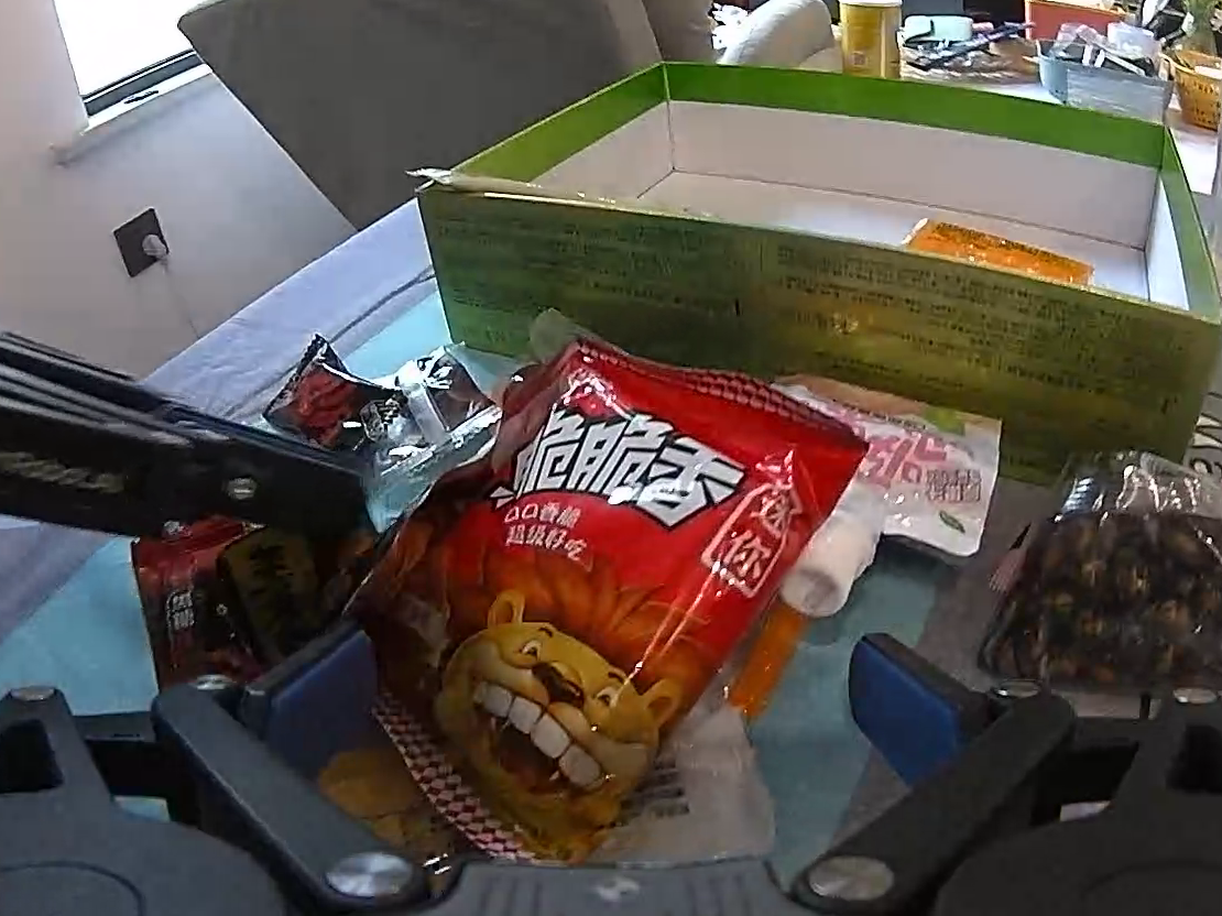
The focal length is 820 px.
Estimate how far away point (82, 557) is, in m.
0.249
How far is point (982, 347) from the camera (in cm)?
21.0
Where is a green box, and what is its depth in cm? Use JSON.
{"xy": [635, 236], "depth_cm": 25.0}
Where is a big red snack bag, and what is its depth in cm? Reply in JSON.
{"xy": [562, 598], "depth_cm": 15.1}
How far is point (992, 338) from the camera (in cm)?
20.6
